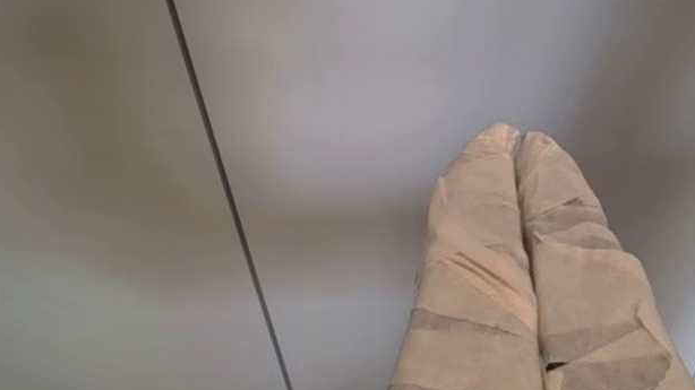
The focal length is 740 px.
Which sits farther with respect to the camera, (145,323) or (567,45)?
(145,323)

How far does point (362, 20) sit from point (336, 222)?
0.182 m

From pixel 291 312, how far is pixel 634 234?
311mm

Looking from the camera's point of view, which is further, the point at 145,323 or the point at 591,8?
the point at 145,323

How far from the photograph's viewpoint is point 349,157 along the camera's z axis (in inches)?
21.04

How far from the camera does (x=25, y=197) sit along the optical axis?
21.15 inches

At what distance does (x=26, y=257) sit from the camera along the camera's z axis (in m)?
0.581

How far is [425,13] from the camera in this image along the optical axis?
17.75 inches

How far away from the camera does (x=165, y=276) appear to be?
0.611 meters

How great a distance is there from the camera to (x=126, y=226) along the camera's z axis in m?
0.566

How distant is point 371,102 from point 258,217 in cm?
13.5

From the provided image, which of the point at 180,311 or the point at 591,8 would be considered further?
the point at 180,311

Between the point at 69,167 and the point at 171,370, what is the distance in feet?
0.863

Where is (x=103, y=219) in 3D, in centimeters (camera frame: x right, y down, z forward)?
(-17.3, 1.8, 55.8)

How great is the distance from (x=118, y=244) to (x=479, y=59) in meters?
0.304

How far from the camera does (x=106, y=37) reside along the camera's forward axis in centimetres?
45.0

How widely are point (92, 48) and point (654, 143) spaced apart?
39.8cm

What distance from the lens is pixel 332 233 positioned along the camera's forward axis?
59.0 cm

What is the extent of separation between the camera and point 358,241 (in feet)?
1.967

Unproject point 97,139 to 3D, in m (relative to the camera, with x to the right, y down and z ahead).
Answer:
(-0.160, -0.036, 0.506)

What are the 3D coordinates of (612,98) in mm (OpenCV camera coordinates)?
(191, -69, 510)
